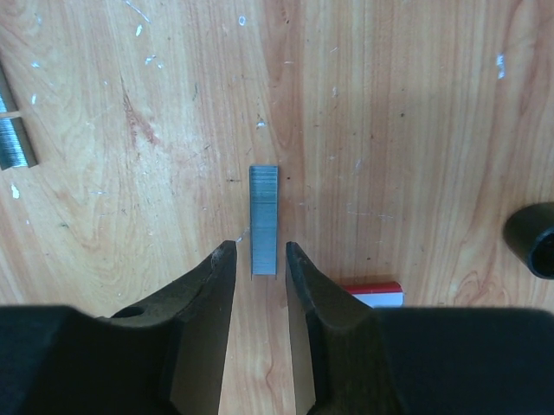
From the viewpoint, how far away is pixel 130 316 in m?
0.070

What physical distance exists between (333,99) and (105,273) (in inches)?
5.59

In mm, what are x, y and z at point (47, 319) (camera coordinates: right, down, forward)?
(-22, 11, 33)

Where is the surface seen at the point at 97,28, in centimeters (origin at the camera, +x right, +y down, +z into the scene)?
(-6.9, -6.8, 12.9)

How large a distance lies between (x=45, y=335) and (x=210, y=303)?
58 millimetres

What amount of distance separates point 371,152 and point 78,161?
0.429 ft

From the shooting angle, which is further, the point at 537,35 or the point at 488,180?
the point at 488,180

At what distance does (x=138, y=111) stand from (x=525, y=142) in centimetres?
16.6

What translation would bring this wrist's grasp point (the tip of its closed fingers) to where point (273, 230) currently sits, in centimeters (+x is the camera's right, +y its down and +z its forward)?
(0.6, -0.8, 1.2)

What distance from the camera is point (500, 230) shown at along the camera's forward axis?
0.161 meters

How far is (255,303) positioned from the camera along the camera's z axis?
18.1cm

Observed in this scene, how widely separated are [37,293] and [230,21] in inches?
6.70

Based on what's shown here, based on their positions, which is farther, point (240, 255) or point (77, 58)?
point (240, 255)

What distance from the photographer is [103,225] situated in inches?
6.41

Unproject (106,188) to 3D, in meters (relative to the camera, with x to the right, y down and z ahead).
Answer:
(-0.078, -0.008, 0.155)

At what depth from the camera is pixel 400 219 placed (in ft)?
0.524

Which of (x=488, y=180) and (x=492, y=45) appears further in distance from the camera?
(x=488, y=180)

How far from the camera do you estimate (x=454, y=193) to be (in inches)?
6.07

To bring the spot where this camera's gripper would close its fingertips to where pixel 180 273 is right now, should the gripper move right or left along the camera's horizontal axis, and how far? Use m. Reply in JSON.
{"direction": "left", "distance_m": 0.042}

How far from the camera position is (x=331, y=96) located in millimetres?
138

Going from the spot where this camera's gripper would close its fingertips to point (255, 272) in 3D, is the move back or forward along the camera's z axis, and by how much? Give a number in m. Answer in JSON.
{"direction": "forward", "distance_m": 0.022}

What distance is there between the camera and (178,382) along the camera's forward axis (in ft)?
0.202

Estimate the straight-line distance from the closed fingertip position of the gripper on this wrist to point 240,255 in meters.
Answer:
0.023

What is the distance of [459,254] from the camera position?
16.7cm

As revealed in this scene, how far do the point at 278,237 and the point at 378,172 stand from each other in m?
0.056
